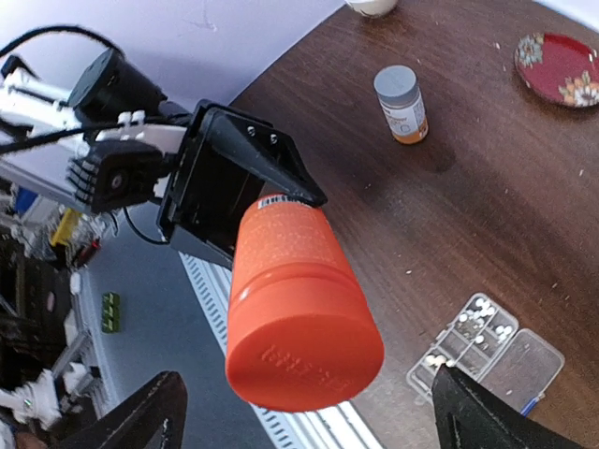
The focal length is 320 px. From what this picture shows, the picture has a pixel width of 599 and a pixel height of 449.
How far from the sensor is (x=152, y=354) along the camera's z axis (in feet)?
1.69

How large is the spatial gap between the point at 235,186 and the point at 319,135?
30.9cm

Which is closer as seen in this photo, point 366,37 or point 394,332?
point 394,332

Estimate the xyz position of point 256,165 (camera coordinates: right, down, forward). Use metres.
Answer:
(-0.026, -0.031, 0.171)

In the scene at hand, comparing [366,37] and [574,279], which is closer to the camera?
[574,279]

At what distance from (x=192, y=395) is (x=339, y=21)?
771 mm

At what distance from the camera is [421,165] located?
1.322 ft

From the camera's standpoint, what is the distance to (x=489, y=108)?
0.38 meters

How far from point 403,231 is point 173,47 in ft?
1.85

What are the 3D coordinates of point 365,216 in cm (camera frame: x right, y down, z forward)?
(8.2, -0.8, 41.8)

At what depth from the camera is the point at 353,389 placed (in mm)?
97

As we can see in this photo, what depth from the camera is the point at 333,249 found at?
12.4 centimetres

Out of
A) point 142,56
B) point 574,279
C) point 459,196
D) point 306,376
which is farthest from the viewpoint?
point 142,56

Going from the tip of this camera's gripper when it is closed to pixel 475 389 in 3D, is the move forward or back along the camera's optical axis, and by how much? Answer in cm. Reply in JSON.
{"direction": "back", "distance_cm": 2.1}

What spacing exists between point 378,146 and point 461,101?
0.15m

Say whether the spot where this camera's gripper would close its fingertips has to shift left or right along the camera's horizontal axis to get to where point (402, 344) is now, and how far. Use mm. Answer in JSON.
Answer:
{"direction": "right", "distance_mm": 114}

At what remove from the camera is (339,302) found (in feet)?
0.30

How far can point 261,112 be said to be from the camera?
0.58m

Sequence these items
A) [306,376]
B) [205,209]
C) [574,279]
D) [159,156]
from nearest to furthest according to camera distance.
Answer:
[306,376]
[159,156]
[205,209]
[574,279]

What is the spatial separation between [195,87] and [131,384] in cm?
64.7

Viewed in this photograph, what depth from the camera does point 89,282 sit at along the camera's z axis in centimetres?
69.8

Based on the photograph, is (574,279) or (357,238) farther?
(357,238)

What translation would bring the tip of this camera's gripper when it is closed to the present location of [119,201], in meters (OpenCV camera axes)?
(-0.101, -0.066, 0.059)

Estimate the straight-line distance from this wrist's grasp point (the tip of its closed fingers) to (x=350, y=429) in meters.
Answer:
0.32

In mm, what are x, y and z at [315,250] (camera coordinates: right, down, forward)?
(4, 10, 115)

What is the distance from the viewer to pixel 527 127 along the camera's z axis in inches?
13.58

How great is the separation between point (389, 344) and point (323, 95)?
0.41 metres
